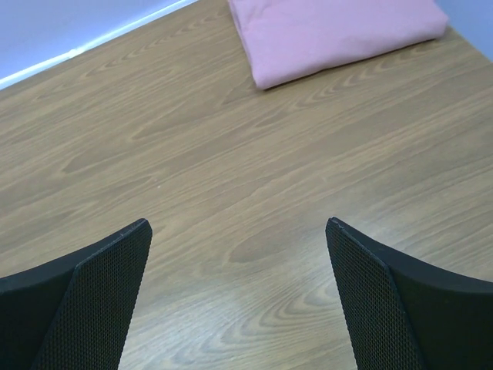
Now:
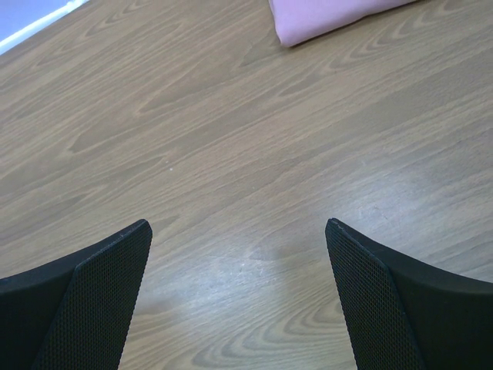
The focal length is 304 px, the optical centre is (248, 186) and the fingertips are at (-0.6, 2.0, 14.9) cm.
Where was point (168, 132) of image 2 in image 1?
[158, 155]
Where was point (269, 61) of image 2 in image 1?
[247, 100]
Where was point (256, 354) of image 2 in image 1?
[233, 348]
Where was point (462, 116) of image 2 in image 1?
[398, 143]
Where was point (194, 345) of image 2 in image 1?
[175, 344]
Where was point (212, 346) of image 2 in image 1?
[193, 343]
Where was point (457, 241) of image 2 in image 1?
[400, 239]
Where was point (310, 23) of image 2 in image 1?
[280, 71]
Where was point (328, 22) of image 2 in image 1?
[294, 72]
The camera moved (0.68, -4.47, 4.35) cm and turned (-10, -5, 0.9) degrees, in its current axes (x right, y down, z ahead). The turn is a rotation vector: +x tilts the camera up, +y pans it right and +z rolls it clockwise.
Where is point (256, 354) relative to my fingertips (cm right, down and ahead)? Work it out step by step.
Same point in image 1: (233, 348)
Lens distortion: small
Corrected for the turn = (233, 348) rotated by (10, 5, -0.9) degrees = (262, 285)
Shift in y = 285 - 354 = -69 px
Pixels from centre = 285 - 186 = 99 px
Depth = (focal length · move down - pixels from centre · move ahead) / shift = (304 · (-4.47) - 99 · 4.35) / (-69) = (-1358.88 - 430.65) / (-69) = -1789.53 / (-69) = 25.9 cm
Right of the camera ≈ 0.7 cm
Down from the camera ≈ 14.5 cm
Offset = (right, down, depth) - fingertips = (0.7, 14.5, 25.9) - (-0.6, 2.0, 14.9) = (1.3, 12.5, 11.0) cm
Between the fingers? no
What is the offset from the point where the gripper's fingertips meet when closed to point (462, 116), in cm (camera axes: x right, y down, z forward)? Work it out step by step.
Same point in image 1: (398, 143)
Lens distortion: small
Corrected for the turn = (398, 143) rotated by (10, 5, -0.9) degrees = (439, 80)
Shift in y = 80 - 116 = -36 px
Pixels from centre = 80 - 186 = -106 px
Depth = (focal length · move down - pixels from centre · move ahead) / shift = (304 · (-4.47) - (-106) · 4.35) / (-36) = (-1358.88 - (-461.1)) / (-36) = -897.78 / (-36) = 24.9 cm
Right of the camera ≈ 17.8 cm
Down from the camera ≈ -5.8 cm
Offset = (right, down, depth) - fingertips = (17.8, -5.8, 24.9) - (-0.6, 2.0, 14.9) = (18.4, -7.8, 10.0) cm
Between the fingers? no
